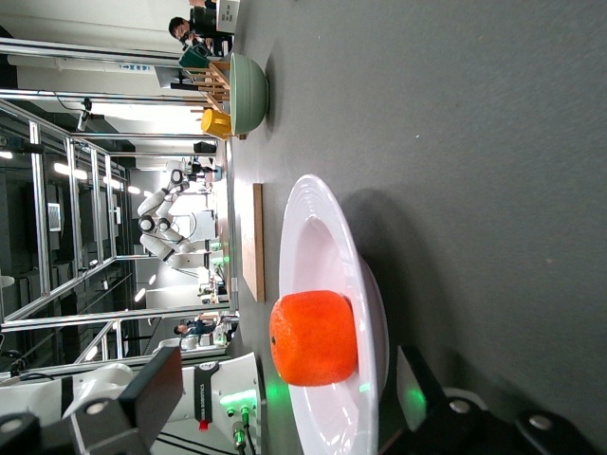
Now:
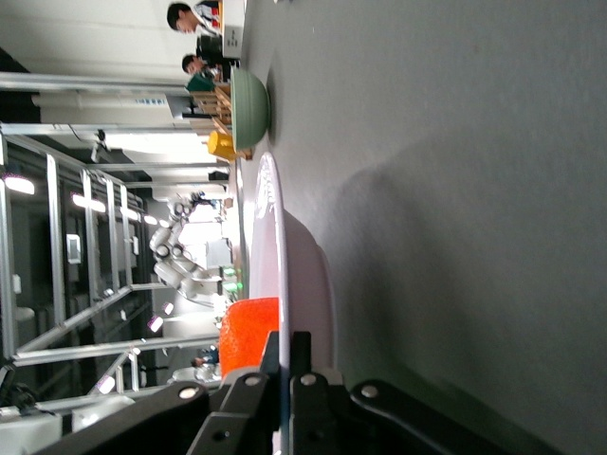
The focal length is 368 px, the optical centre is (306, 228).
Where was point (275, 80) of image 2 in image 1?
[275, 68]
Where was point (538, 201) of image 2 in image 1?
[492, 228]
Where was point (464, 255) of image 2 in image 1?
[440, 258]
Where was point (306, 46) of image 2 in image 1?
[311, 50]
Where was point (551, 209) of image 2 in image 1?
[500, 235]
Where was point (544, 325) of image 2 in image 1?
[491, 313]
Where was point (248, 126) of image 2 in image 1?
[248, 112]
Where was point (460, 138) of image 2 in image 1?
[443, 171]
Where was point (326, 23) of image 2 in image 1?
[333, 36]
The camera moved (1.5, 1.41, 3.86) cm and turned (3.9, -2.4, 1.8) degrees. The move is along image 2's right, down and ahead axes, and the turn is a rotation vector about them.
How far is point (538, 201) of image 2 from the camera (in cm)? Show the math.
In image 1: (492, 228)
Lens distortion: small
Without the rotation = (492, 228) rotated by (-3.9, 2.4, -1.8) degrees = (512, 247)
Shift in y = 247 - 201 = 46 px
Pixels from centre = 247 - 228 = 19 px
Depth = (focal length * move down - pixels from centre * move ahead) / shift = (368 * 1.41 - 19 * 3.86) / 46 = (518.88 - 73.34) / 46 = 445.54 / 46 = 9.7 cm
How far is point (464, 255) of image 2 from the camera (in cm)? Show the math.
In image 1: (440, 258)
Lens distortion: small
Without the rotation = (440, 258) rotated by (-3.9, 2.4, -1.8) degrees = (460, 280)
Shift in y = 280 - 255 = 25 px
Pixels from centre = 280 - 228 = 52 px
Depth = (focal length * move down - pixels from centre * move ahead) / shift = (368 * 1.41 - 52 * 3.86) / 25 = (518.88 - 200.72) / 25 = 318.16 / 25 = 12.7 cm
